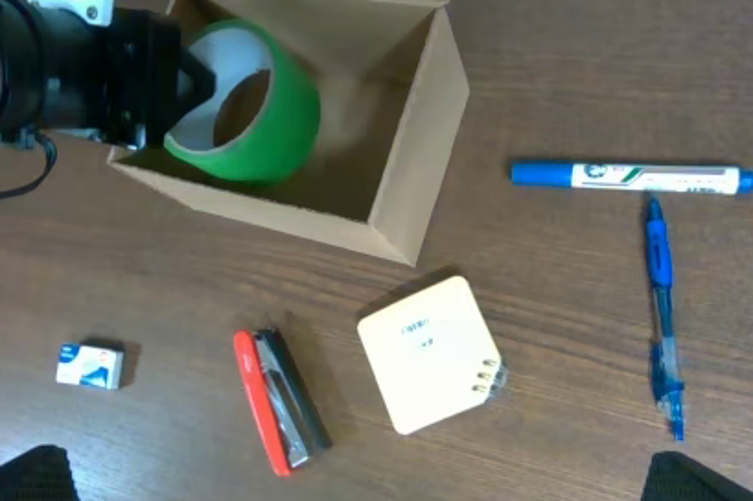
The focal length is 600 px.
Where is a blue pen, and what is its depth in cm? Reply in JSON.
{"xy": [667, 378], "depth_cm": 34.2}
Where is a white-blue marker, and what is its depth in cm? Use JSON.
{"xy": [724, 179], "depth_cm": 34.8}
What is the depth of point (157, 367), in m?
0.46
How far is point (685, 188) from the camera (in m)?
0.36
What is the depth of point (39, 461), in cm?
8.5
